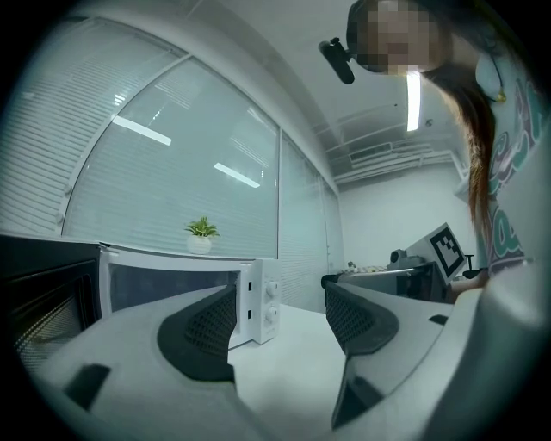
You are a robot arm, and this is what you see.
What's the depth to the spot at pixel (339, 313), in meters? roughly 0.067 m
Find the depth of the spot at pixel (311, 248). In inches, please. roughly 52.2 in
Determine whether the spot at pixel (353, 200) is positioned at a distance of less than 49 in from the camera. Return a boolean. false
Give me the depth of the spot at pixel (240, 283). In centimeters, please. roughly 30.3 cm
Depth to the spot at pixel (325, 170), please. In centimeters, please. roughly 233.4 cm
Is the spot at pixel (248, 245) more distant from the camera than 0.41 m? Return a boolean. true
